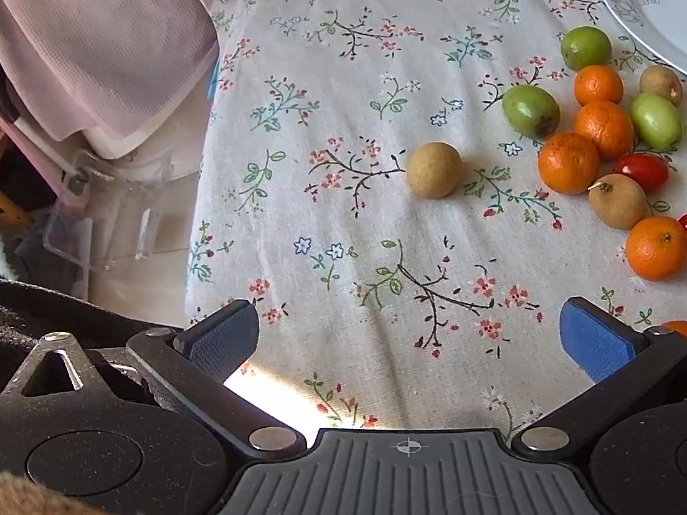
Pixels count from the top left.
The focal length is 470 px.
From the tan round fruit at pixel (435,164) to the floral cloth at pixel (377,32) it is 0.144 m.
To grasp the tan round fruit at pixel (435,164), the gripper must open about 0.028 m.
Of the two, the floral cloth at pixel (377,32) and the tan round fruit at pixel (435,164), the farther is the floral cloth.
